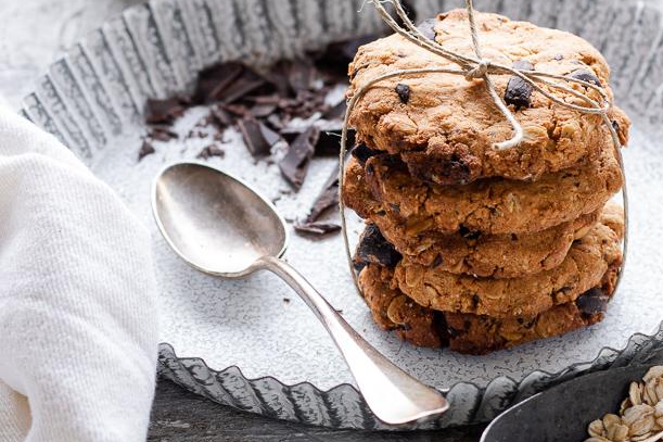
far object the point at (83,72) vs the point at (517,314): The point at (83,72).
the oatmeal chocolate chip cookie at (464,106) depth: 21.9 inches.
estimated depth of the point at (384,181): 22.2 inches.
the point at (4,200) camera range: 22.4 inches.
the oatmeal chocolate chip cookie at (464,106) to the point at (83,72) straight line: 6.6 inches.
